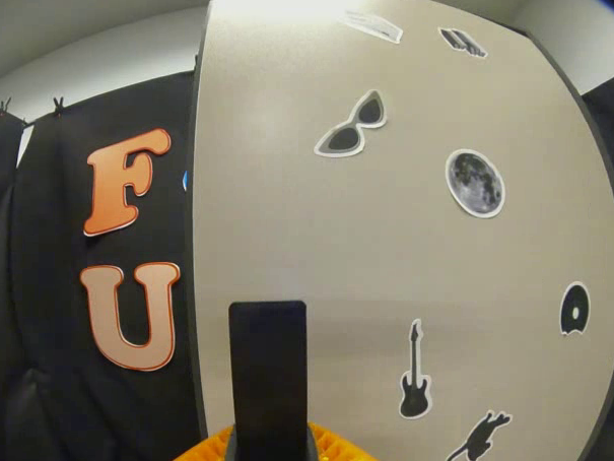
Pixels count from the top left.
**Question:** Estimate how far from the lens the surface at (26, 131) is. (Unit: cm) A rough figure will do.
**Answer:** 89 centimetres.

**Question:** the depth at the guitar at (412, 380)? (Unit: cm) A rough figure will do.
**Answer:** 16 centimetres.

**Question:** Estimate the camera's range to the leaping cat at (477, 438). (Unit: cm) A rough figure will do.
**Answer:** 16 centimetres.

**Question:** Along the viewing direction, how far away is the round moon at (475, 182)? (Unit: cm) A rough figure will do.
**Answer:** 19 centimetres.

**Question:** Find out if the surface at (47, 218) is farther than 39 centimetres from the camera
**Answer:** Yes.

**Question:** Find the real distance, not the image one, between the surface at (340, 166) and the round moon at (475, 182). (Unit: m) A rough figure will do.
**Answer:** 0.09 metres.

